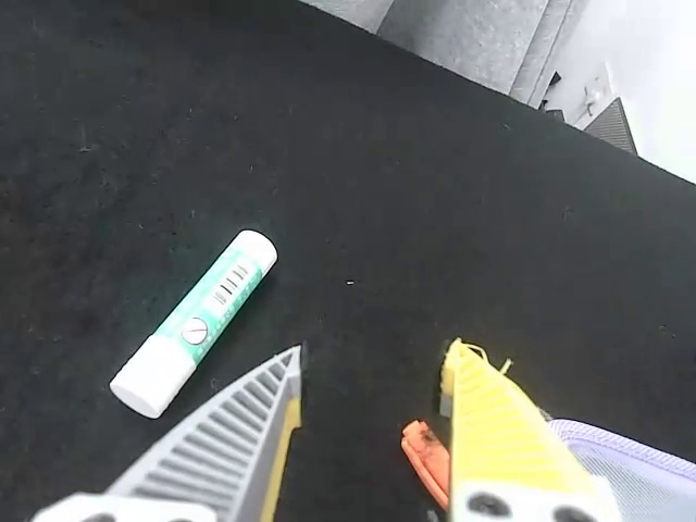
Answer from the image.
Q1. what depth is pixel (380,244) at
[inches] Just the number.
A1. 10.5

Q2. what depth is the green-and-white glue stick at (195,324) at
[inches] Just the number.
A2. 7.7

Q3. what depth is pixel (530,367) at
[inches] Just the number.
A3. 10.0

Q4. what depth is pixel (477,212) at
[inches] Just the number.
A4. 11.9

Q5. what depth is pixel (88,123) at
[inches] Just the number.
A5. 9.7

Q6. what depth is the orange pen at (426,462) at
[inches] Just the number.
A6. 8.1

